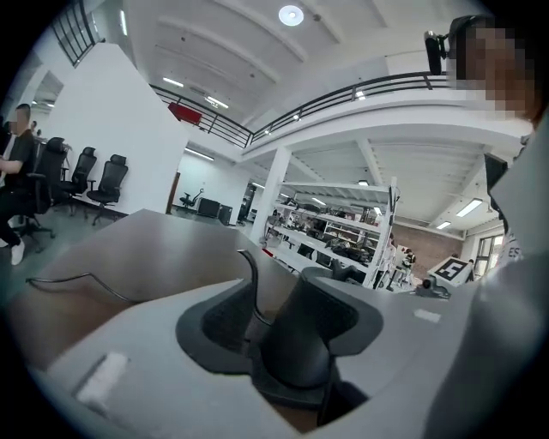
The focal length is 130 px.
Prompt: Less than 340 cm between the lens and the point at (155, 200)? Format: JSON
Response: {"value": true}

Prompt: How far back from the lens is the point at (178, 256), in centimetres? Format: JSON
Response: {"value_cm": 34.5}

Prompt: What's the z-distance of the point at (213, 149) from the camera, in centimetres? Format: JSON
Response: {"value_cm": 324.6}

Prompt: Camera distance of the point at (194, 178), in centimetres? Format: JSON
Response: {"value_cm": 377.1}

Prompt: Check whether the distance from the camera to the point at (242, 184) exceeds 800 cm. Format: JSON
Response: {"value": false}

